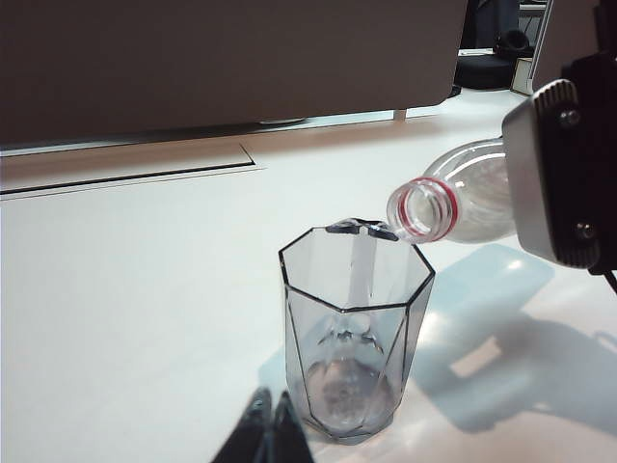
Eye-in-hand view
Give me the depth of the smoky faceted mug @ (352,338).
A. 0.450 m
B. 0.209 m
C. 0.142 m
D. 0.307 m
Answer: B.
Need the farther of the spot at pixel (570,169) and the spot at pixel (265,353) from the camera.
A. the spot at pixel (570,169)
B. the spot at pixel (265,353)
Answer: B.
Depth of the spot at pixel (451,197) from the viewer?
A. 0.215 m
B. 0.446 m
Answer: A.
